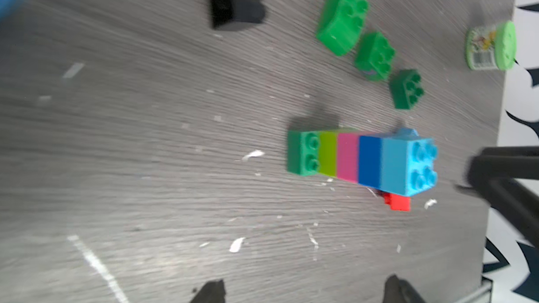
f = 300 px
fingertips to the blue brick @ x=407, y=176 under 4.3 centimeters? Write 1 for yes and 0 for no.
0
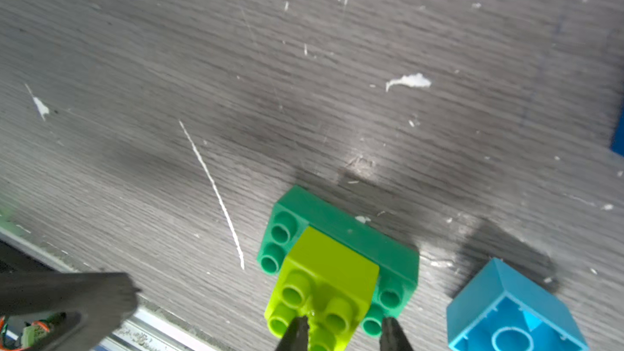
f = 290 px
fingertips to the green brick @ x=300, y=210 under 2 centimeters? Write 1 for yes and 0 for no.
0
